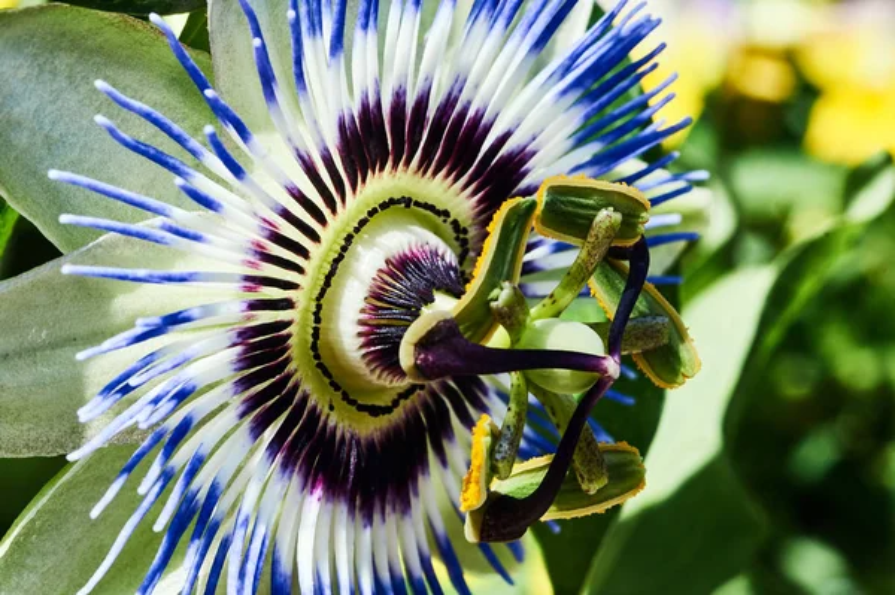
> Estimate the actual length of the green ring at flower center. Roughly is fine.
2 centimeters
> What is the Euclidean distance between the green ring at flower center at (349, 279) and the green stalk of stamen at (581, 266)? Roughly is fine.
2 centimeters
